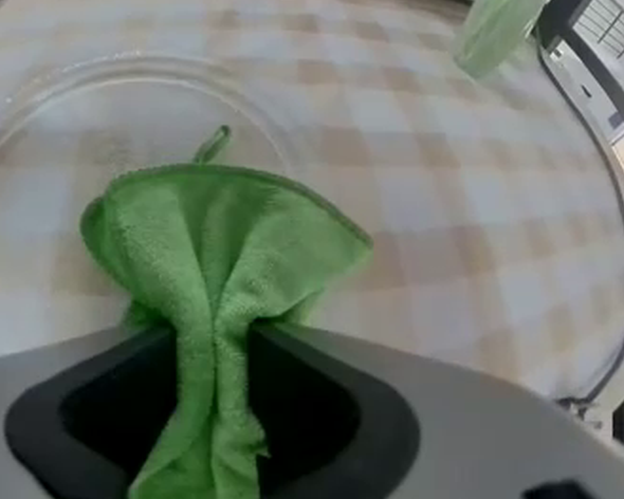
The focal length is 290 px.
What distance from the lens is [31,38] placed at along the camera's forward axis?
12.4 centimetres

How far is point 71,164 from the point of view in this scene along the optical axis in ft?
0.379

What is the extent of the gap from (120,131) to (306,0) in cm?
23.7

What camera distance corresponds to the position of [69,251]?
106mm

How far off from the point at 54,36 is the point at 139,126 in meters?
0.154

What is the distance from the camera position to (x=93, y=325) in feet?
0.339

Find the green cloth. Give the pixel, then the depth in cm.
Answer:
(226, 240), 11.3 cm

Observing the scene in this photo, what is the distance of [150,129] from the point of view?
0.449 ft

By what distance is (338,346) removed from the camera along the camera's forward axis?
96 mm

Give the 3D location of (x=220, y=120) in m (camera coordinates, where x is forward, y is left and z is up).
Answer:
(0.153, 0.052, 0.077)

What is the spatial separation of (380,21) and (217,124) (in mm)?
225

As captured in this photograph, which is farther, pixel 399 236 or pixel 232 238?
pixel 399 236

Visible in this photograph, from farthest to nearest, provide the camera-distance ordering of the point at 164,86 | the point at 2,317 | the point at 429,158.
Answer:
the point at 429,158 > the point at 164,86 > the point at 2,317

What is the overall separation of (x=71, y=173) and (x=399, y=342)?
0.193 meters

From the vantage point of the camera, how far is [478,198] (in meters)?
0.197

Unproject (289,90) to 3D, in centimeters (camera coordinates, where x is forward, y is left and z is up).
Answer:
(17.7, 1.0, 10.7)

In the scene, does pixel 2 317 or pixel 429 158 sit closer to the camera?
pixel 2 317

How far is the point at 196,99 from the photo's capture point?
6.01 inches
